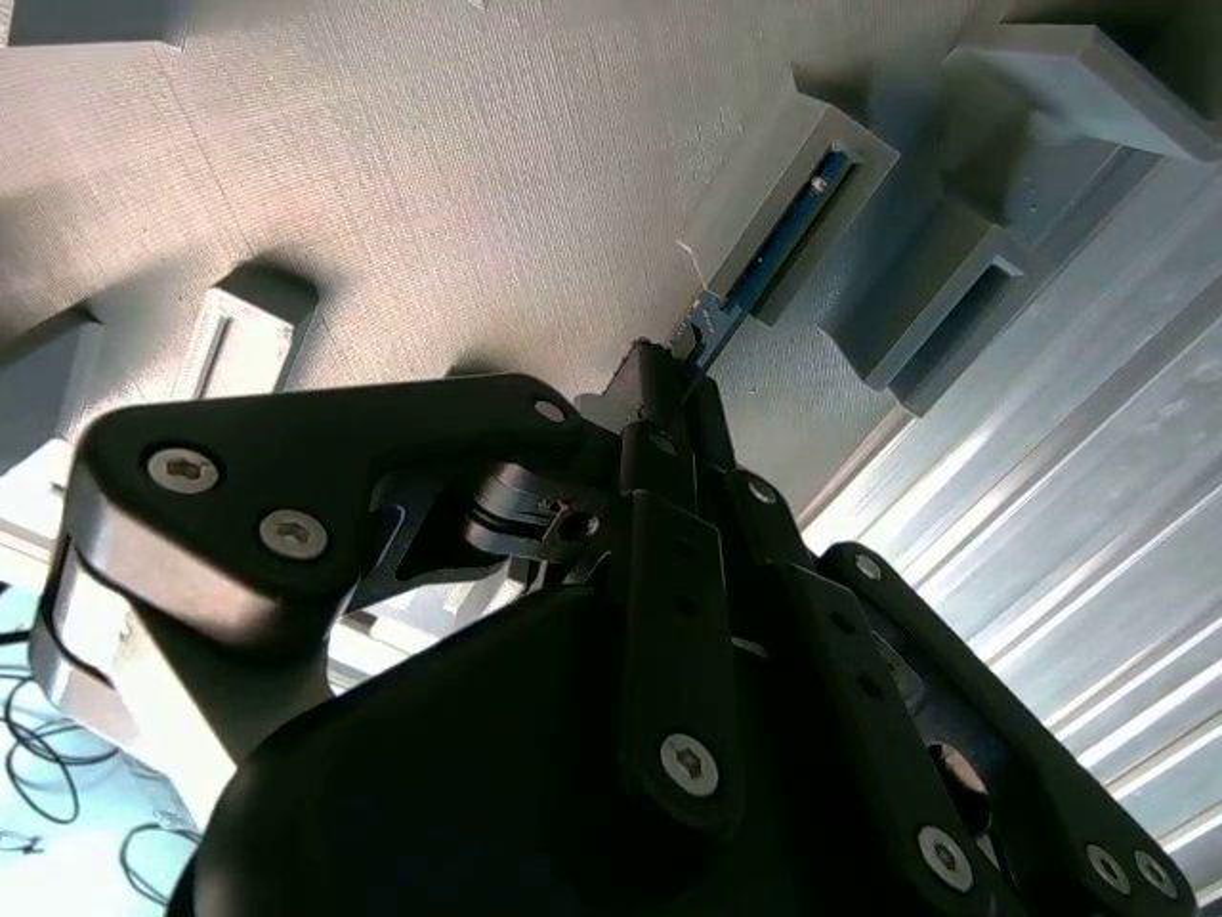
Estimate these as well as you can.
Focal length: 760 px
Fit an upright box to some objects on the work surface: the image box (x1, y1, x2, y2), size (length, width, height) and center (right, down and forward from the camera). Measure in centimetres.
1. gray plastic block: [680, 75, 897, 321], [3.5, 1.7, 2.5], [2.9, -4.7, 13.6] cm
2. gray plastic block: [825, 199, 1037, 415], [3.4, 1.5, 2.7], [6.1, -3.1, 14.6] cm

